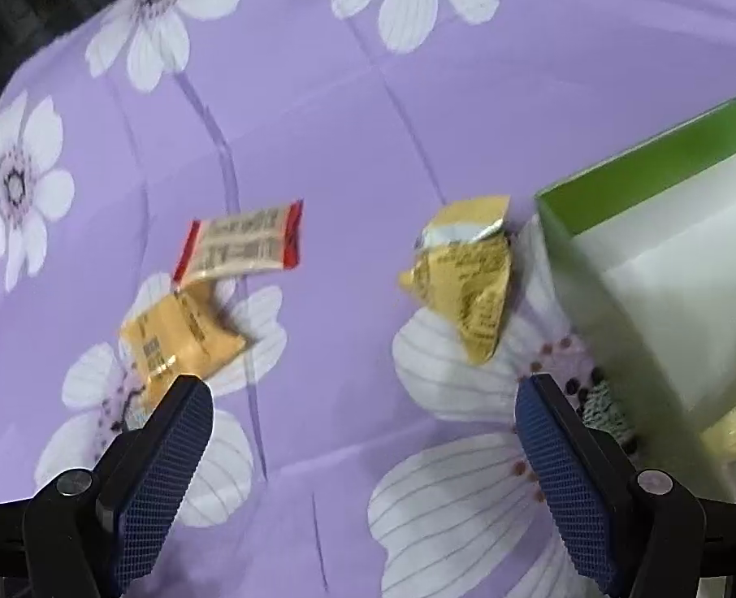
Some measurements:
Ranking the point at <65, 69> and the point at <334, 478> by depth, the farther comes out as the point at <65, 69>.
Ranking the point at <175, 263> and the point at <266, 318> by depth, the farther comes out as the point at <175, 263>.
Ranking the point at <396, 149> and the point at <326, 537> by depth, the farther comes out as the point at <396, 149>.
